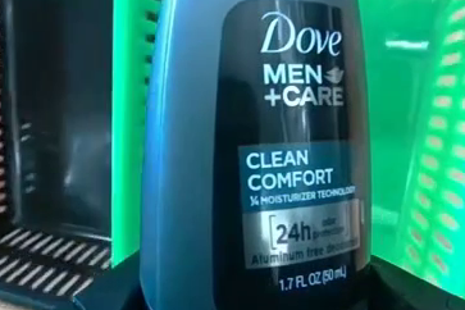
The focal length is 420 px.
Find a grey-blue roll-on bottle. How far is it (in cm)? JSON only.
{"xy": [255, 254], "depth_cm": 6.9}
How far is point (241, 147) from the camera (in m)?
0.067
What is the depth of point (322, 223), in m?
0.072
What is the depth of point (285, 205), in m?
0.069
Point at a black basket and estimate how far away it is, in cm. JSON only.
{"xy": [1, 31], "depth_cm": 20.5}
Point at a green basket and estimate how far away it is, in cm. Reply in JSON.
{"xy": [451, 18], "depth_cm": 14.1}
